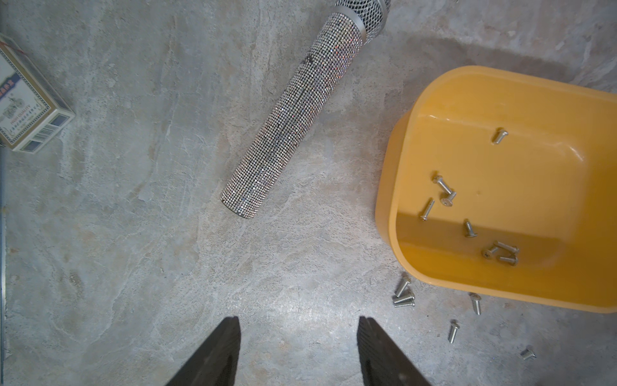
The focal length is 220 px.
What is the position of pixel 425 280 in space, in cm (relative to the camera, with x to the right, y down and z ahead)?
(10.3, 6.1, 17.8)

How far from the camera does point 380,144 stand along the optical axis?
0.230 m

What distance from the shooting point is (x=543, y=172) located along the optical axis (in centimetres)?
23.3

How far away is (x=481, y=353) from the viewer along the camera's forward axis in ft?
0.836

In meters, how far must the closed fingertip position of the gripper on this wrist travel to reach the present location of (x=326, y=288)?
0.156

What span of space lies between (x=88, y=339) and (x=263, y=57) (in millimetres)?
346

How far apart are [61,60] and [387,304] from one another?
41.5 cm

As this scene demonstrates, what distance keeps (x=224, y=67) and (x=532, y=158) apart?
0.337m

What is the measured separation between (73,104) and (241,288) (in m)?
0.246

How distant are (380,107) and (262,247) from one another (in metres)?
0.188

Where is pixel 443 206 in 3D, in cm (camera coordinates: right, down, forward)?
(15.5, 0.5, 23.4)

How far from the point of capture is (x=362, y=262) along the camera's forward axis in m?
0.241

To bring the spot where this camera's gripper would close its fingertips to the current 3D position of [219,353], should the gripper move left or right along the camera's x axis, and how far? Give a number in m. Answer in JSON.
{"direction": "left", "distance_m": 0.027}

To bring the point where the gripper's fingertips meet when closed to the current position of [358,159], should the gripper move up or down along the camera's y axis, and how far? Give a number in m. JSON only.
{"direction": "up", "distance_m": 0.092}

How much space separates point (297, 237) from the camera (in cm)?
23.7

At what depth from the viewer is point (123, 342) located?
242 millimetres

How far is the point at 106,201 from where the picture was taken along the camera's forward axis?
0.747ft

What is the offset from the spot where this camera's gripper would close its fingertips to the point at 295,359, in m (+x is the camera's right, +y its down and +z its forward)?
(-0.005, 0.119, 0.154)

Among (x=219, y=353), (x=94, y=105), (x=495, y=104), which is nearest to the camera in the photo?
(x=219, y=353)

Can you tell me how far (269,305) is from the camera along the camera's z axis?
0.797ft

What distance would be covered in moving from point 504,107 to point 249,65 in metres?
0.247

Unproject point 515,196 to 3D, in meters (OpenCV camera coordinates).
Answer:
(0.234, -0.006, 0.235)

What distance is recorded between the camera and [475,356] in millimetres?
255

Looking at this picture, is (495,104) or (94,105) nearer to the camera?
(495,104)

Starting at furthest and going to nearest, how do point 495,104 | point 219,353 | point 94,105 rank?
point 94,105
point 495,104
point 219,353

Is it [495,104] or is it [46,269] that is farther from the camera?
[46,269]
